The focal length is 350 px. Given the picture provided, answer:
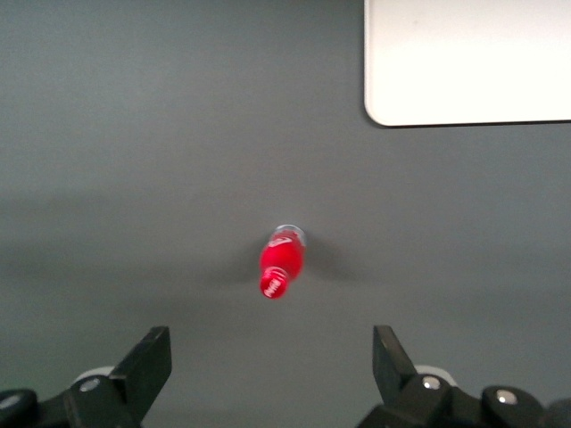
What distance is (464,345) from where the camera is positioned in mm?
531

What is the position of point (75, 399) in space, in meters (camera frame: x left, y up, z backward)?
(0.058, -0.050, -0.092)

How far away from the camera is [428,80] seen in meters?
0.465

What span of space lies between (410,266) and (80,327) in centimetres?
54.1

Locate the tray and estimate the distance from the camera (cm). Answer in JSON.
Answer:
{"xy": [464, 62], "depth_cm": 45.9}

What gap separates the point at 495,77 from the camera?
0.460 m

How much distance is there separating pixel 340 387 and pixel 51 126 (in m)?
0.604

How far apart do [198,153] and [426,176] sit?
33.1 centimetres

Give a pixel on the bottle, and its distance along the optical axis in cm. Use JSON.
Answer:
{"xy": [280, 261], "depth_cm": 37.7}

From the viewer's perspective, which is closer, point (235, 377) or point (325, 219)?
point (325, 219)

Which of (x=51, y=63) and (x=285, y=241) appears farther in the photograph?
(x=51, y=63)

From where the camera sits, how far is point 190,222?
52.1cm

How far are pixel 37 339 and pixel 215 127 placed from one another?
469 millimetres

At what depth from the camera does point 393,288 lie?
522mm

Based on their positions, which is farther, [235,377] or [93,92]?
[235,377]

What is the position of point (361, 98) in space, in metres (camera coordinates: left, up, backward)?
(-0.100, 0.161, -0.476)

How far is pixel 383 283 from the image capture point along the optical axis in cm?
52.2

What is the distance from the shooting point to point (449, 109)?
47.1 cm

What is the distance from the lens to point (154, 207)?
20.48 inches
